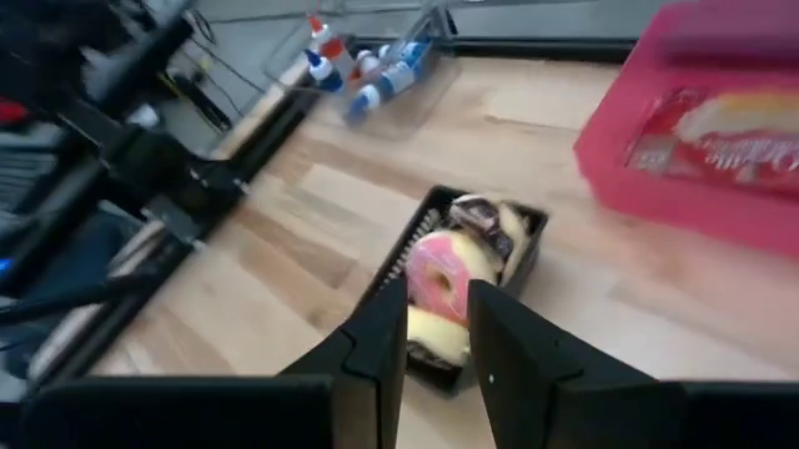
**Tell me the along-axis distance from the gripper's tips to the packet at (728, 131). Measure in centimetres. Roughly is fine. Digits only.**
25

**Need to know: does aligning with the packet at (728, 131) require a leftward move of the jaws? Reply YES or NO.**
NO

